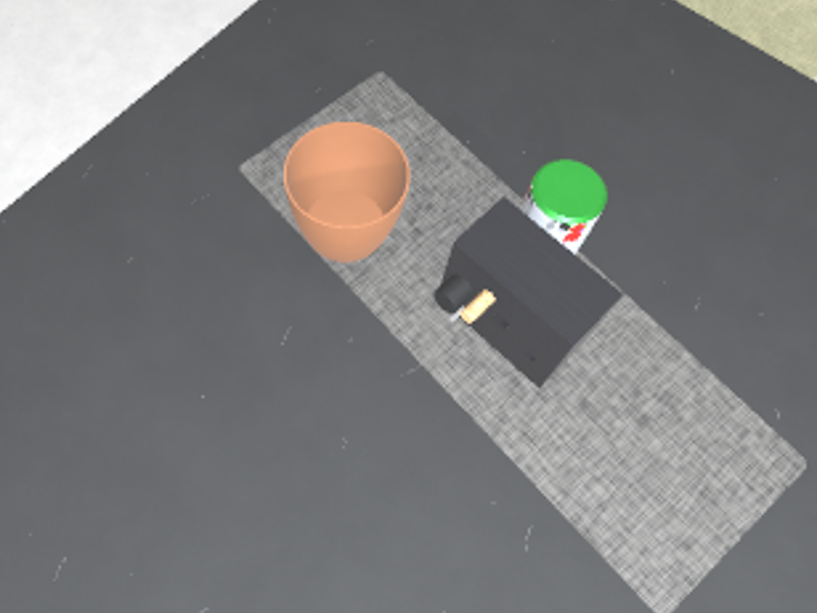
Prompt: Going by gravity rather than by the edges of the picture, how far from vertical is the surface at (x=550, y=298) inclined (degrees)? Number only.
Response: 90

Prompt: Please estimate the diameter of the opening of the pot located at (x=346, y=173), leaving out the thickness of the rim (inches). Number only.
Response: 4.8

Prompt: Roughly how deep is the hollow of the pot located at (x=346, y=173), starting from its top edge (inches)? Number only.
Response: 3.9

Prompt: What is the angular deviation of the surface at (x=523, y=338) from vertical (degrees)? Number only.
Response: 0

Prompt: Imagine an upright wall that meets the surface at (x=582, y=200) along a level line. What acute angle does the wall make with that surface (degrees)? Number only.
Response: 89

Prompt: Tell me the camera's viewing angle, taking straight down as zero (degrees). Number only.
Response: 25

